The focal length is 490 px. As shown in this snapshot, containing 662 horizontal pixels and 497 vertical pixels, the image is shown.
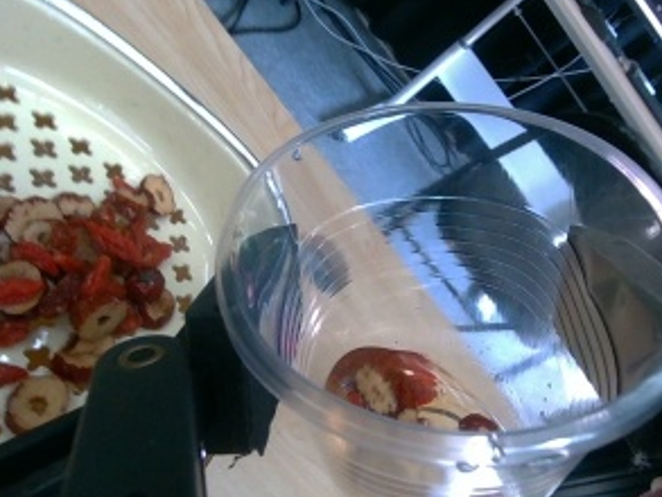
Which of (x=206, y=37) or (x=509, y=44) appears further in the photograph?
(x=509, y=44)

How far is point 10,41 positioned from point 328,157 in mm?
117

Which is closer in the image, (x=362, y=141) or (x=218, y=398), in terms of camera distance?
(x=218, y=398)

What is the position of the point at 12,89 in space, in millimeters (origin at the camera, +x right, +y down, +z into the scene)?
(-101, -51, 166)

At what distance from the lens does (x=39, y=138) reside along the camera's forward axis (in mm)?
164

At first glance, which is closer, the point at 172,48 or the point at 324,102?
the point at 172,48

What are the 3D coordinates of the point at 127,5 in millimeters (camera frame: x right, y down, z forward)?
(-145, -175, 365)

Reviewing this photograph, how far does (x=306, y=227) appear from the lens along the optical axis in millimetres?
116

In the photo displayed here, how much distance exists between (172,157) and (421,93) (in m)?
1.813

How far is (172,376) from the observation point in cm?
6.4

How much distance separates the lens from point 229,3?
153.1cm

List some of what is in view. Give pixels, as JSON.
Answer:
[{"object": "clear plastic cup", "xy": [462, 310]}]

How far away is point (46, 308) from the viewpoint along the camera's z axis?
0.428 feet

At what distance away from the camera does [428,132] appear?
0.119 meters

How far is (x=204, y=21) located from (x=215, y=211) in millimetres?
293

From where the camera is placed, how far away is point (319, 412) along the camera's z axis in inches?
2.43

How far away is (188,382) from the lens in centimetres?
6.3
